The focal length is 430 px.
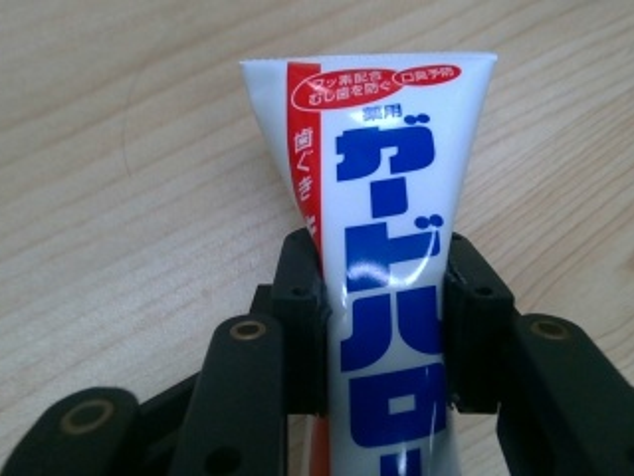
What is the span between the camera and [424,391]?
0.264 feet

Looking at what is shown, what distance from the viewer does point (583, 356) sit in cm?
6.3

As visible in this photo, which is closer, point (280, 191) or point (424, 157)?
point (424, 157)

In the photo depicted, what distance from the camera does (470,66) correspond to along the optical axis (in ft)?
0.275

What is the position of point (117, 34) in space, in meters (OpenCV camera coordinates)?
(-0.064, -0.066, 0.140)

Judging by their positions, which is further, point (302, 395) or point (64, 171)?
point (64, 171)

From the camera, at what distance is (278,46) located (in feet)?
0.464

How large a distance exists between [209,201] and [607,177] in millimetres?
128

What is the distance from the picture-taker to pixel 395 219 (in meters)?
0.083

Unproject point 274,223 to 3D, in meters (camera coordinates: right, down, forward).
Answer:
(-0.013, -0.004, 0.130)

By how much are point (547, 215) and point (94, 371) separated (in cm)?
14.3

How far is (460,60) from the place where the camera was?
84 millimetres

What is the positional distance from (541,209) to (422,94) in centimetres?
7.5

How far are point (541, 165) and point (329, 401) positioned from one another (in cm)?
10.6

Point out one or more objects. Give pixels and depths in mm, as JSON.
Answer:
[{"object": "pale wooden desk", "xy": [56, 179], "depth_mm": 130}, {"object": "white toothpaste tube", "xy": [383, 238], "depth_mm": 83}]

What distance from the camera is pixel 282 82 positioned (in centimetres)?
8.6

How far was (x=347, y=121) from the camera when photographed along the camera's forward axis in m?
0.084
